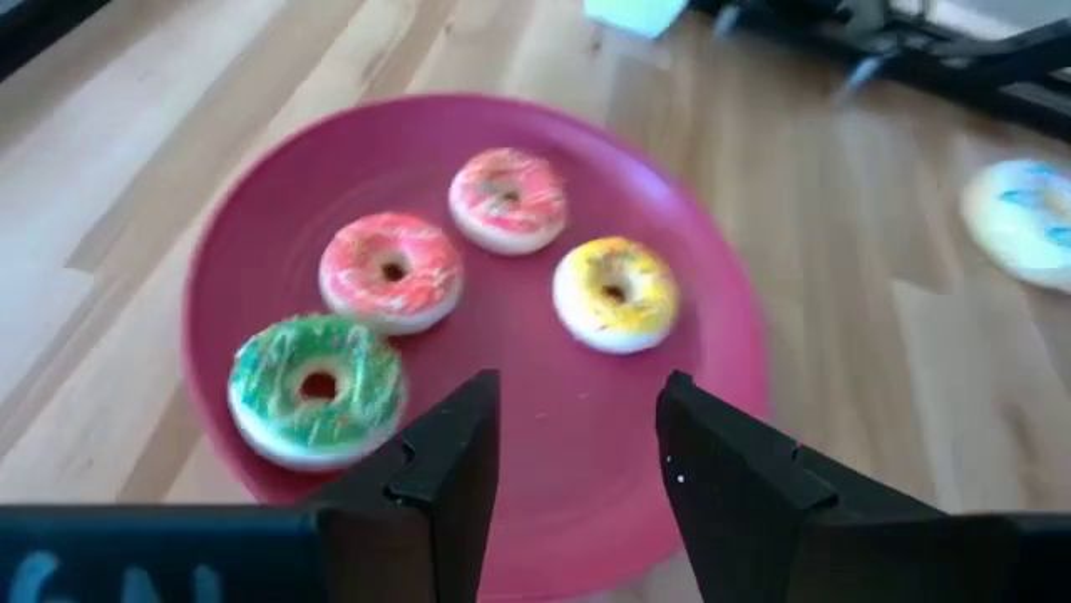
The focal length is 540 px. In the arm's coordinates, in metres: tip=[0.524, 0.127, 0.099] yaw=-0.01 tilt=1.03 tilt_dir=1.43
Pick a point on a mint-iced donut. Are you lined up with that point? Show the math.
Mint-iced donut: at (318, 382)
Where the gripper would land, going straight down: (523, 516)
Offset right in the image ~ -0.068 m
Offset up in the image ~ 0.033 m
Image right, in the arm's axes = (cos(yaw), sin(yaw)) = (cos(-0.01), sin(-0.01)) = (1.000, -0.010)
Image up, in the arm's axes = (-sin(yaw), cos(yaw)) = (0.010, 1.000)
Move = offset right * image right + offset up * image up = -0.068 * (1.000, -0.010) + 0.033 * (0.010, 1.000) = (-0.068, 0.034) m
Goal = tip + move = (0.524, 0.127) + (-0.068, 0.034) = (0.456, 0.161) m
Length of the move = sqrt((-0.068)**2 + 0.034**2) = 0.076 m
Lined up (within 0.02 m)? 0.076 >= 0.02, so no
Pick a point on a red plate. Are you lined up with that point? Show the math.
Red plate: at (586, 528)
Where the gripper would land, going straight down: (523, 516)
Offset right in the image ~ 0.019 m
Offset up in the image ~ -0.003 m
Image right, in the arm's axes = (cos(yaw), sin(yaw)) = (cos(-0.01), sin(-0.01)) = (1.000, -0.010)
Image up, in the arm's axes = (-sin(yaw), cos(yaw)) = (0.010, 1.000)
Move = offset right * image right + offset up * image up = 0.019 * (1.000, -0.010) + (-0.003) * (0.010, 1.000) = (0.019, -0.003) m
Goal = tip + move = (0.524, 0.127) + (0.019, -0.003) = (0.543, 0.124) m
Length of the move = sqrt(0.019**2 + (-0.003)**2) = 0.019 m
Lined up (within 0.02 m)? 0.019 < 0.02, so yes
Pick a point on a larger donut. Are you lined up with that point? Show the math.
Larger donut: at (1016, 195)
Where the gripper would land, going straight down: (523, 516)
Offset right in the image ~ 0.273 m
Offset up in the image ~ 0.184 m
Image right, in the arm's axes = (cos(yaw), sin(yaw)) = (cos(-0.01), sin(-0.01)) = (1.000, -0.010)
Image up, in the arm's axes = (-sin(yaw), cos(yaw)) = (0.010, 1.000)
Move = offset right * image right + offset up * image up = 0.273 * (1.000, -0.010) + 0.184 * (0.010, 1.000) = (0.275, 0.181) m
Goal = tip + move = (0.524, 0.127) + (0.275, 0.181) = (0.799, 0.308) m
Length of the move = sqrt(0.275**2 + 0.181**2) = 0.329 m
Lined up (within 0.02 m)? 0.329 >= 0.02, so no
